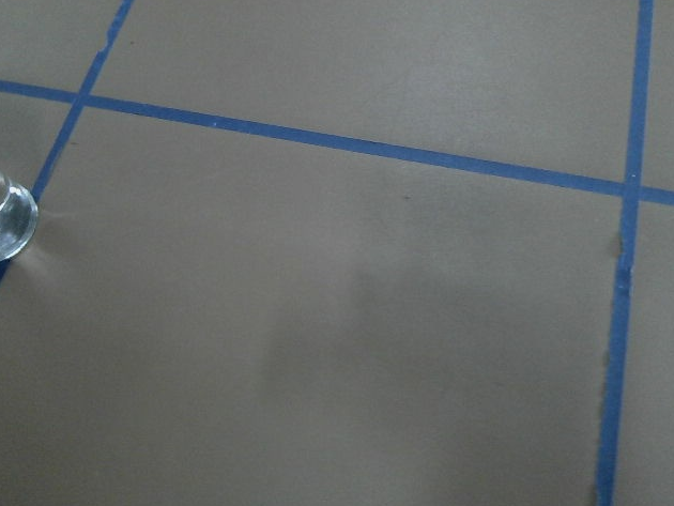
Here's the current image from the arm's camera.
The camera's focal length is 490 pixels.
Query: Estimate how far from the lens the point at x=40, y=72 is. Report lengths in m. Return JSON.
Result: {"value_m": 0.39}
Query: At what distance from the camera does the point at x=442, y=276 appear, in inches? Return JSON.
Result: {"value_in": 12}
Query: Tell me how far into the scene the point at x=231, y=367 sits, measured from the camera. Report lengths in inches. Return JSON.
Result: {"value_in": 12}
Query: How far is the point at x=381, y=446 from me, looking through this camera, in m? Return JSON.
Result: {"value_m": 0.29}
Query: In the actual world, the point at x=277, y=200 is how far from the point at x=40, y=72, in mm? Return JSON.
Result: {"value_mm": 231}
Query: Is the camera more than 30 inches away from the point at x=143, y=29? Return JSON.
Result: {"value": false}
